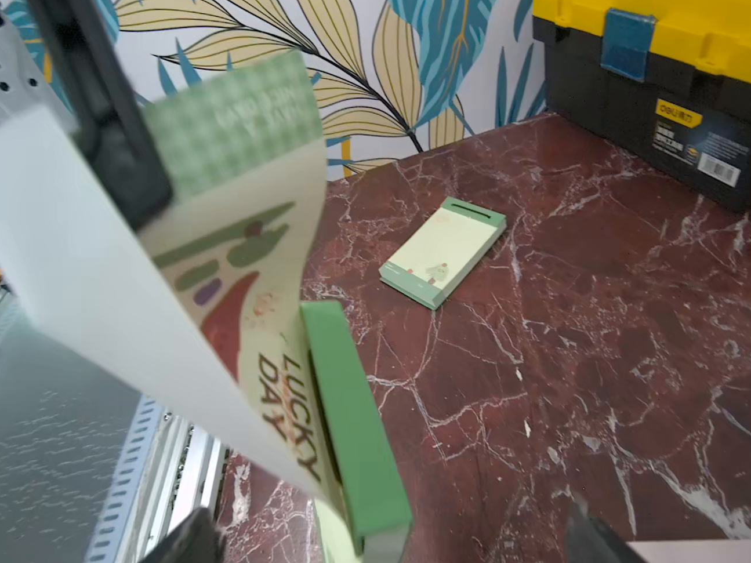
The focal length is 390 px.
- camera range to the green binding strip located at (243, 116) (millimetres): 70
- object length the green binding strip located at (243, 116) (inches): 1.1
